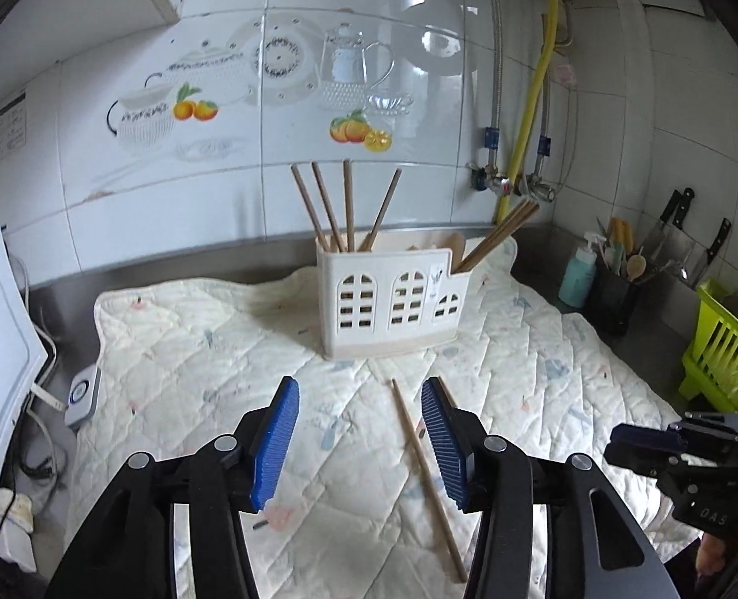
**Question:** Is the yellow hose located at x=531, y=108 further away from the camera than the teal bottle located at x=577, y=278?
**Answer:** No.

**Question:** Is the point at x=270, y=258 further away from the camera than the point at x=299, y=544?
**Answer:** Yes.

**Question:** Is the point at x=196, y=167 further away from the camera than the point at x=416, y=102?
**Answer:** No.

**Question:** Checking: how far is the point at x=506, y=88 from my camera right now?
**Answer:** 44.8 cm.

**Question:** Could you estimate how far the point at x=543, y=335 is from the camera?
**Answer:** 44.1 cm.

